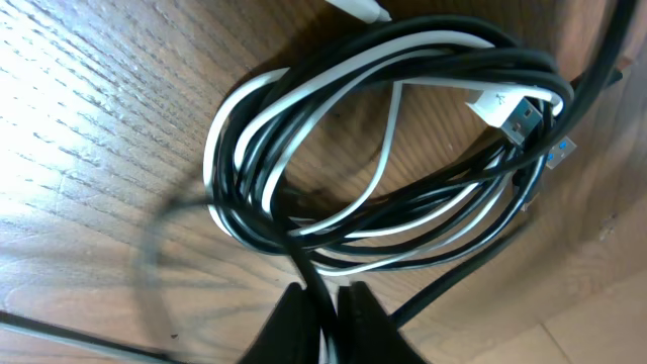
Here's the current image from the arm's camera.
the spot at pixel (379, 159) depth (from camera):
13.8 centimetres
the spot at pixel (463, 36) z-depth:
9.3 centimetres
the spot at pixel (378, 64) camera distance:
9.0 centimetres
